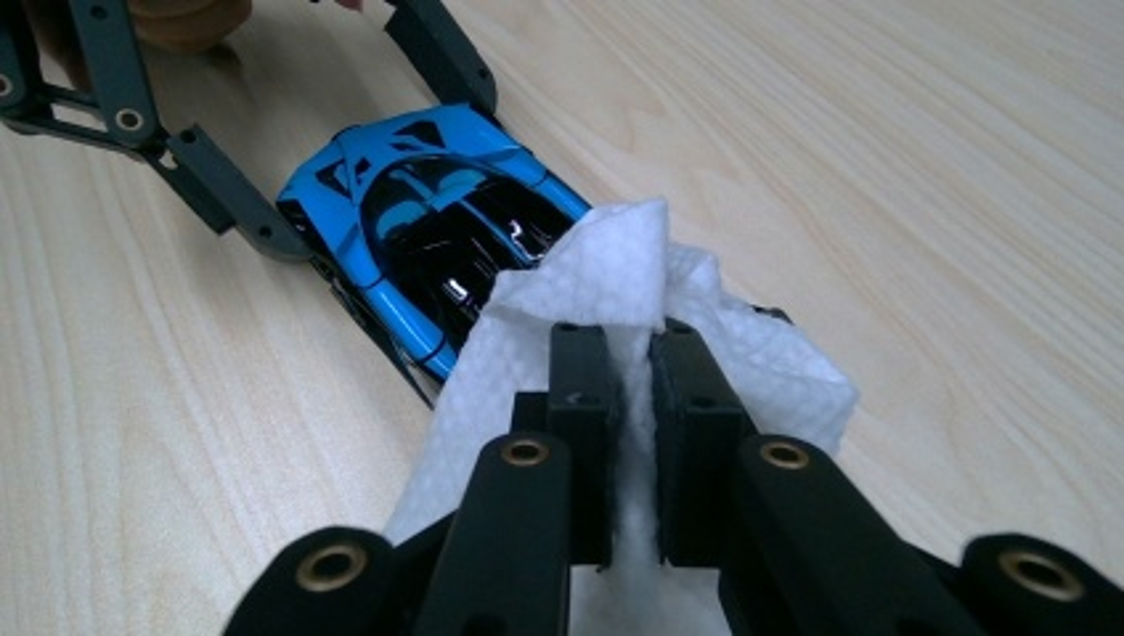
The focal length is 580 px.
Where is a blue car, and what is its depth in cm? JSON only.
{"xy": [428, 205], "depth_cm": 15.1}
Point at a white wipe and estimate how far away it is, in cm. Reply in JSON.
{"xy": [618, 279], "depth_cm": 9.8}
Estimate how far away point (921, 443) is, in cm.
14.5
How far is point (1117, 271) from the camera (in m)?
0.176
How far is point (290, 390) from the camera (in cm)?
14.9
